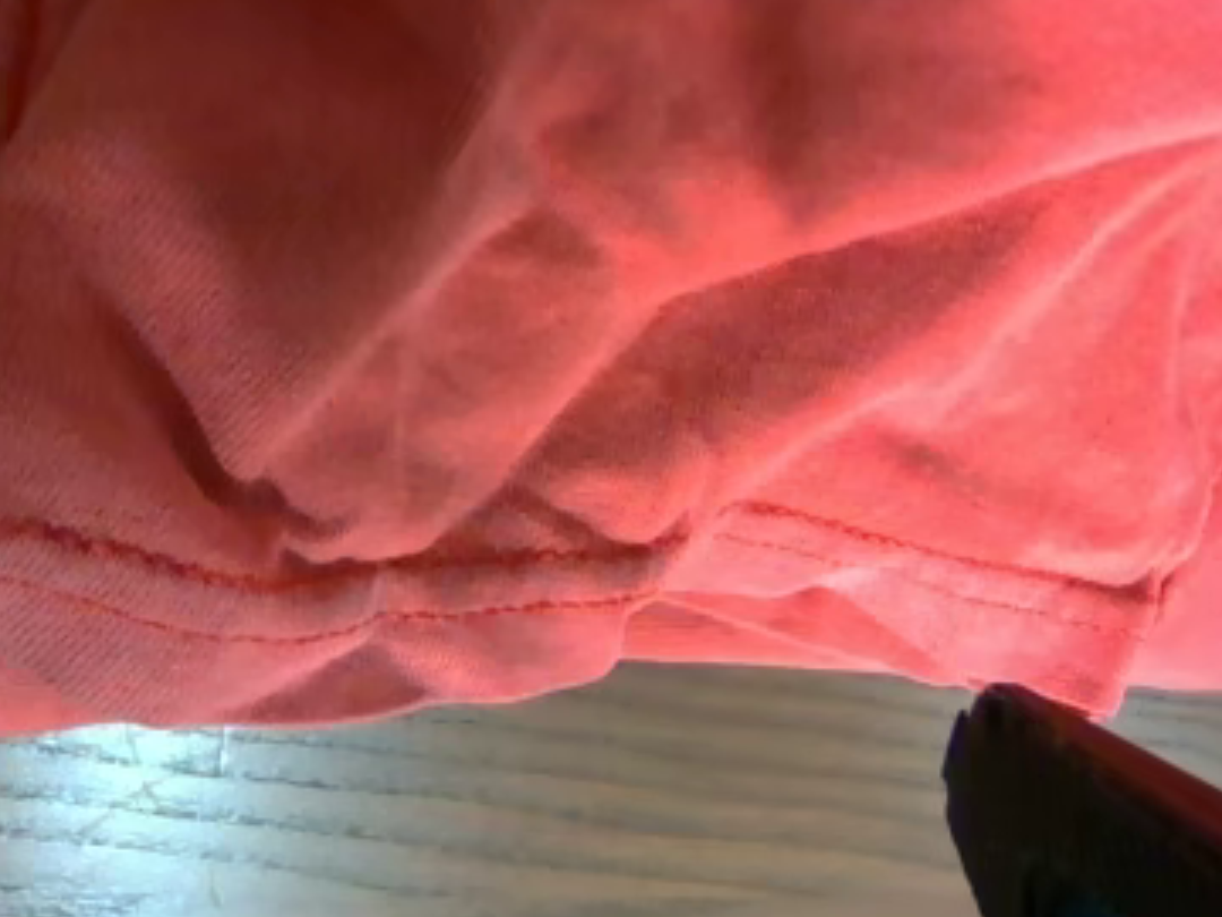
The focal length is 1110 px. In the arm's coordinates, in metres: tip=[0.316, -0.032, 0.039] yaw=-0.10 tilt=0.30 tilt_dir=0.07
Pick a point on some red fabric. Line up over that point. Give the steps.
Red fabric: pixel (717, 205)
Where the gripper would land: (372, 586)
Gap right in the picture: about 0.042 m
Gap up in the picture: about 0.035 m
Picture right, in the arm's axes = (cos(yaw), sin(yaw)) = (cos(-0.10), sin(-0.10)) = (0.995, -0.100)
Picture up, in the arm's axes = (-sin(yaw), cos(yaw)) = (0.100, 0.995)
Move = gap right * picture right + gap up * picture up = 0.042 * (0.995, -0.100) + 0.035 * (0.100, 0.995) = (0.045, 0.031) m
New position = tip + move = (0.316, -0.032) + (0.045, 0.031) = (0.361, -0.001) m
Length of the move = sqrt(0.045^2 + 0.031^2) = 0.055 m
Already lined up (within 0.02 m)? 0.055 >= 0.02, so no
